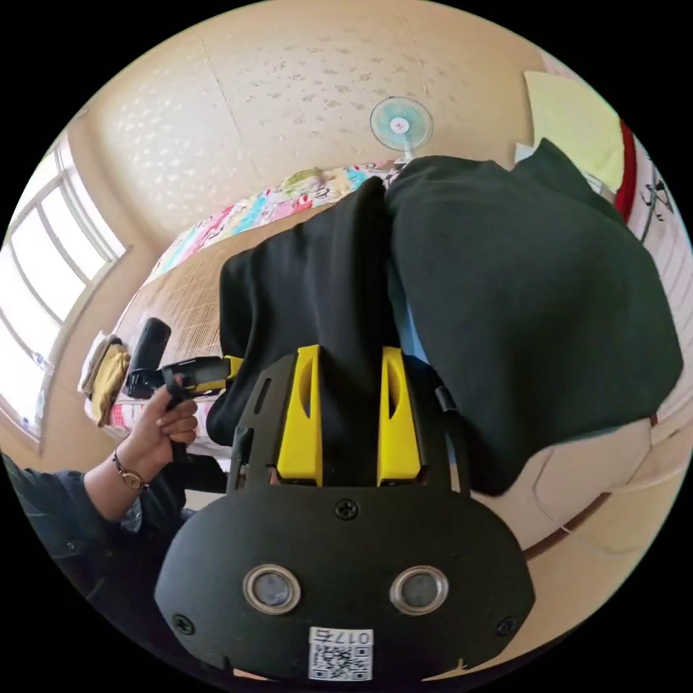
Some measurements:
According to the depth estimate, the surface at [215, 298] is 48.6cm from the camera.
